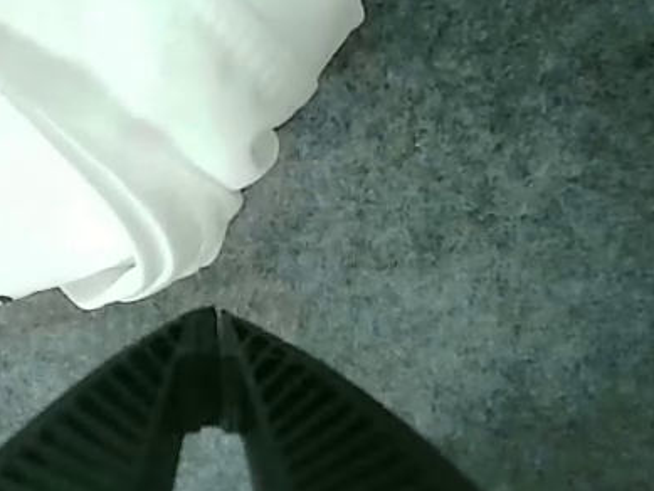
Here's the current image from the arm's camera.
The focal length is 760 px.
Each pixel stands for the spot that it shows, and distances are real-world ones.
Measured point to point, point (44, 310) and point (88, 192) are 7.3 centimeters apart.
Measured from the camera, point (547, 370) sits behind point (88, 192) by 7.6 centimeters.
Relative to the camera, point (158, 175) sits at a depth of 15.5 centimeters.
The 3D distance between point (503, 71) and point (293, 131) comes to 5.5 centimeters.
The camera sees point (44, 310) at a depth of 20.8 centimeters.
